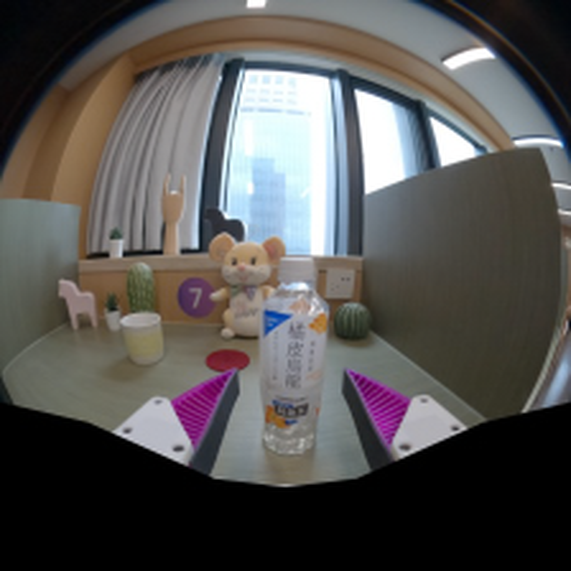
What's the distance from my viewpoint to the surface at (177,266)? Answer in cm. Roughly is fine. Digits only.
58
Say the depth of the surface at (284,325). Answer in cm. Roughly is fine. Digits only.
18
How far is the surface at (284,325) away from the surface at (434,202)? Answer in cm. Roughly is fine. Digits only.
36
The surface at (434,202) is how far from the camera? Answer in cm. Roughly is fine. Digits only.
32
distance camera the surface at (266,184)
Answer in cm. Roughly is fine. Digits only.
118
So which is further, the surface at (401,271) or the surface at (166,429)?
surface at (401,271)
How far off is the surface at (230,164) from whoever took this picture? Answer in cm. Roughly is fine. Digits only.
111
